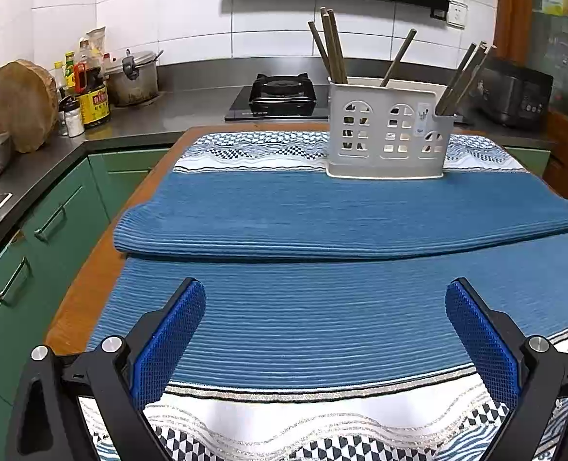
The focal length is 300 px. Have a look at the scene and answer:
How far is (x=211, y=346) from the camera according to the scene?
239 millimetres

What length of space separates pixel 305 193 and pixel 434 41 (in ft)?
3.622

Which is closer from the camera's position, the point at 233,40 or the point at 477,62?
the point at 477,62

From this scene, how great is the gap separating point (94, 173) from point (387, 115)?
2.737ft

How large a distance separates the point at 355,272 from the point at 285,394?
146 mm

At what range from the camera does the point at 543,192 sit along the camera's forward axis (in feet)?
1.245

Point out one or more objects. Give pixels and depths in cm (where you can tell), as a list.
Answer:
- pale plastic utensil holder (386, 134): 38.6 cm
- ribbed blue cloth (347, 309): 26.4 cm
- wooden-edged bench (95, 285): 29.3 cm
- round wooden chopping block (22, 103)

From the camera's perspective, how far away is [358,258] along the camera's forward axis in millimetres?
310

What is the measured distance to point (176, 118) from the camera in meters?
0.798

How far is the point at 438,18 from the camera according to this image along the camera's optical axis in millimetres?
892

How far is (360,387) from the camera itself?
0.670 ft

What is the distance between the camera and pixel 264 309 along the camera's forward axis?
271 millimetres

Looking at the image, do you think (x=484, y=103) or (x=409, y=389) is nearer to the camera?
(x=409, y=389)

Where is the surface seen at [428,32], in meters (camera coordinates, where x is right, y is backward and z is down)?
(0.586, -0.940, -0.823)

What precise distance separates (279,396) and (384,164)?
0.347 meters

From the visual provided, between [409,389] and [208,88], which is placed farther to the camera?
[208,88]

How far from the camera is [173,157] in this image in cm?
54.1

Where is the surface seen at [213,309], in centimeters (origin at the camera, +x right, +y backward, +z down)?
(-6.8, -27.2, 7.5)
